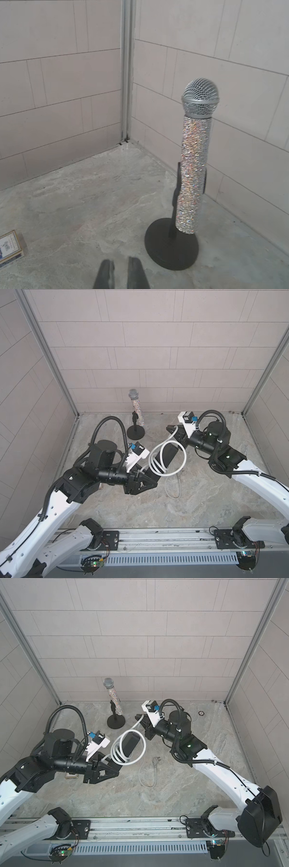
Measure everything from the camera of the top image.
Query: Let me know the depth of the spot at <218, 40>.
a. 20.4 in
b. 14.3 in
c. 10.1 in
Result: a
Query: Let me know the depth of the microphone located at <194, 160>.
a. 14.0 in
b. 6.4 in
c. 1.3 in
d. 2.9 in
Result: a
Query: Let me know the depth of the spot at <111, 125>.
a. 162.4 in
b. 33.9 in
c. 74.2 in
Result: b
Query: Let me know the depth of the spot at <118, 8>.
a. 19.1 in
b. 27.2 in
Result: b
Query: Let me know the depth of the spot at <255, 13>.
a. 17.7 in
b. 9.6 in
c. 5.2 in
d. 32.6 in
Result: a
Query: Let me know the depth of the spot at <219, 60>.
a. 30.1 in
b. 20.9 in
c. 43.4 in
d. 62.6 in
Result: b
